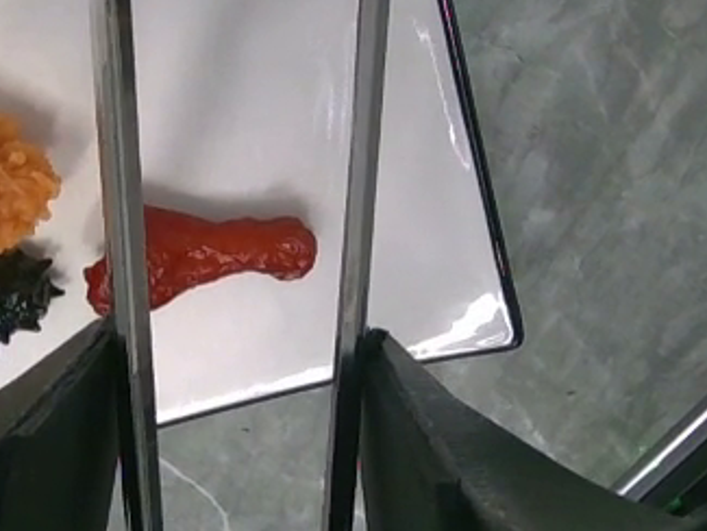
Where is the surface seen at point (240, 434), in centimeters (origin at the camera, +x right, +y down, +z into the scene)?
(-4.0, 5.9, 29.8)

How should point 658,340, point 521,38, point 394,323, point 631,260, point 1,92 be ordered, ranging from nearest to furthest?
point 1,92, point 521,38, point 394,323, point 631,260, point 658,340

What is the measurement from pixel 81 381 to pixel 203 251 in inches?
4.62

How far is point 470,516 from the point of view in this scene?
0.072 metres

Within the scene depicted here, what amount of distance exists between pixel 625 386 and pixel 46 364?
9.50 inches

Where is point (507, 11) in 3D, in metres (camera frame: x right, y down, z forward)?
(0.041, -0.068, 0.230)

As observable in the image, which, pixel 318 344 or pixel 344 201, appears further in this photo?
pixel 318 344

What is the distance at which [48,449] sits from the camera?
0.096 meters

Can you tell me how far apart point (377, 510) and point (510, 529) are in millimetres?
57

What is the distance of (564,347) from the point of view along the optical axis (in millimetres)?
298

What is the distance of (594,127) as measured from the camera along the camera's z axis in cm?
25.3

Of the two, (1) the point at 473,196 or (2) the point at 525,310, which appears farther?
(2) the point at 525,310

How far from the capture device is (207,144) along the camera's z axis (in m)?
0.225

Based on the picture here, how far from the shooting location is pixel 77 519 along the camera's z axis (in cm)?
11.0

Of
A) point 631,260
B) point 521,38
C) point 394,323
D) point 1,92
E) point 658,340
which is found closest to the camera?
point 1,92

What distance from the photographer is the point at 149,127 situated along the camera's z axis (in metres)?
0.220

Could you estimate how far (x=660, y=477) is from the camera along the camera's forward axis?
13.30 inches

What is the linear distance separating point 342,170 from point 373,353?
0.110m

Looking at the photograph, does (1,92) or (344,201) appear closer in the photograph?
(1,92)

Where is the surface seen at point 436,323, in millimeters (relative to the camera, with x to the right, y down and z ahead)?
(24, 17, 254)

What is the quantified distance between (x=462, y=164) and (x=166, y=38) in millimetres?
84

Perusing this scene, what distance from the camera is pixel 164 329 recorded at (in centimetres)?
25.0

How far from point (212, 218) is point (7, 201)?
0.059m
